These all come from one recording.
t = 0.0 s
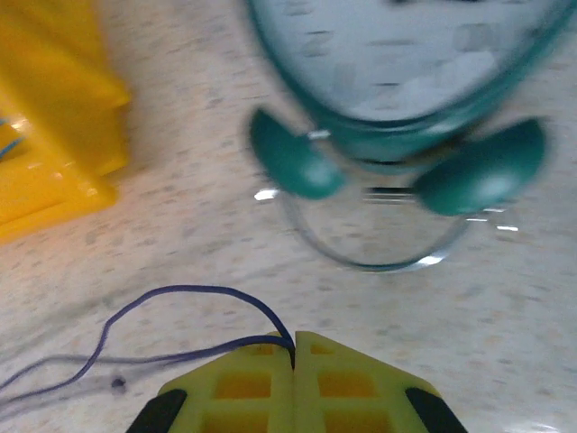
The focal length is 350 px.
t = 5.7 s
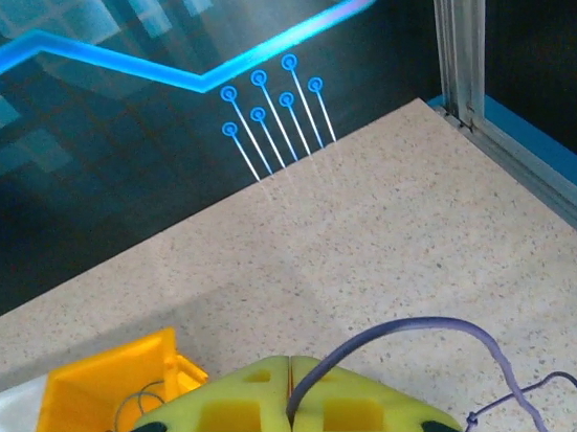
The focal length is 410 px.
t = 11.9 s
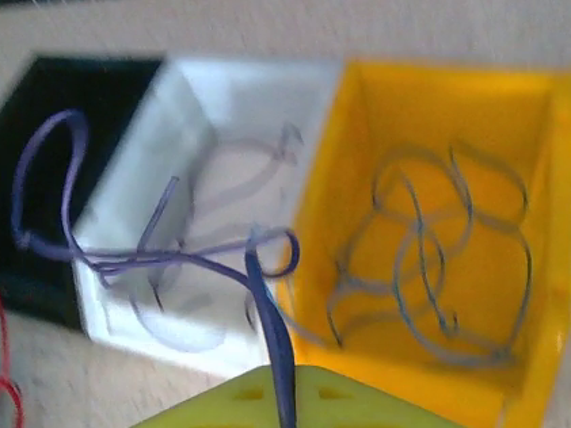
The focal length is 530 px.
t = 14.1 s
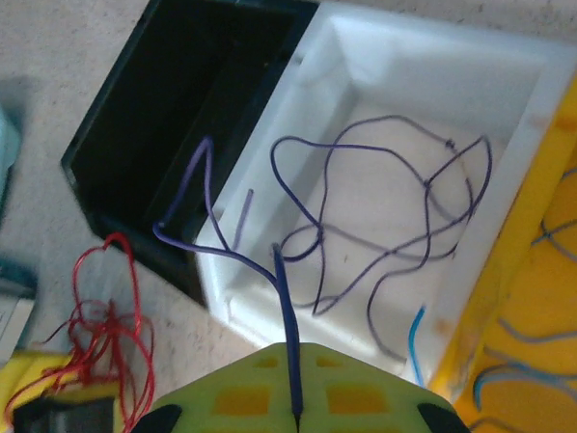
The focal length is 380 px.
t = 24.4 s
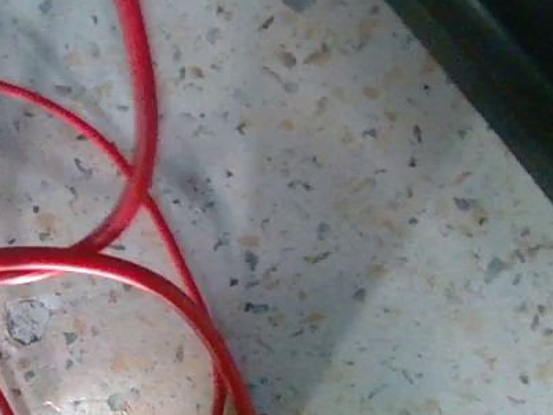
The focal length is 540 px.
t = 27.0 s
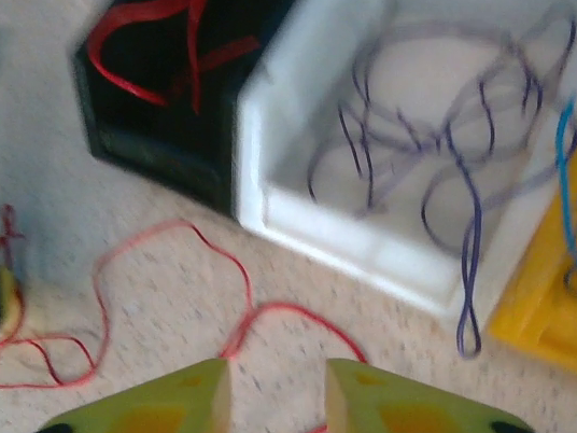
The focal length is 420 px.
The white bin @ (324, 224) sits 19.0 cm from the camera.
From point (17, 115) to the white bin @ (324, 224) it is 31.0 cm.
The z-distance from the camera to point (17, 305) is 27.4 cm.
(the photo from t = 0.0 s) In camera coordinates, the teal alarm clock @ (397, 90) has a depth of 9.1 cm.
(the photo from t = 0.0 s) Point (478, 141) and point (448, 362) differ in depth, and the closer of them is point (478, 141).
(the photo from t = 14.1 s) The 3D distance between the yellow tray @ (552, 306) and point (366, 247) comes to 10.0 cm.
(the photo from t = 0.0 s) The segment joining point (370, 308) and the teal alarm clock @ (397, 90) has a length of 7.4 cm.
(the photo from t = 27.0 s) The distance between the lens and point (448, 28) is 25.2 cm.
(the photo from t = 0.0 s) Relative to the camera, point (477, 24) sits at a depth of 8.5 cm.
